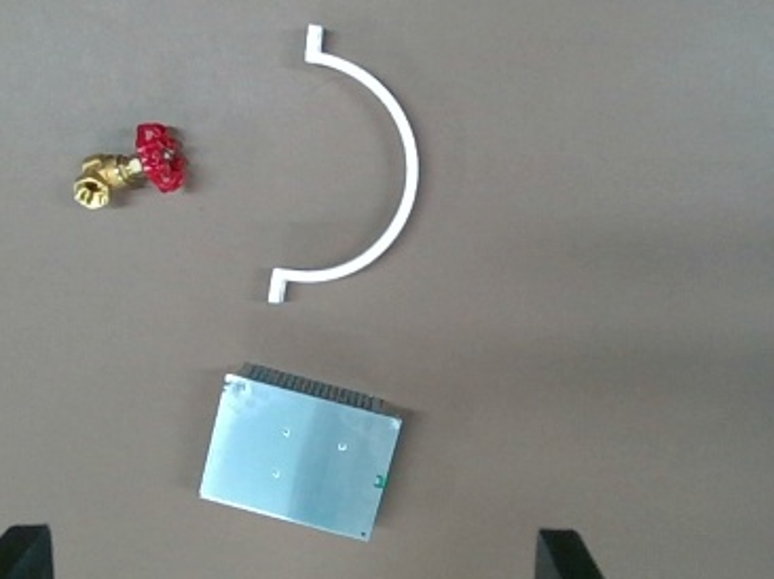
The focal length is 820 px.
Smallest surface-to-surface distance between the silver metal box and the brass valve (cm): 13.8
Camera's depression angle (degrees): 79
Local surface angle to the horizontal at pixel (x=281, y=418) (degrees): 1
